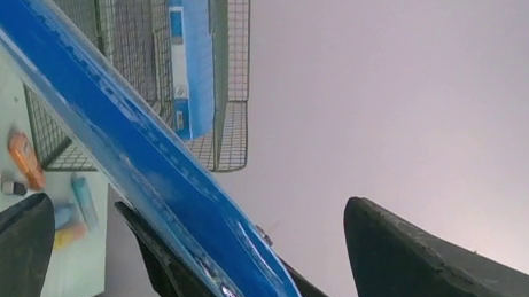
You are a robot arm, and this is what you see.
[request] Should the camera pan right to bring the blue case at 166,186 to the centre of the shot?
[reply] no
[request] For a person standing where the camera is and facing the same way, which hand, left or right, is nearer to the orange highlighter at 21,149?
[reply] left
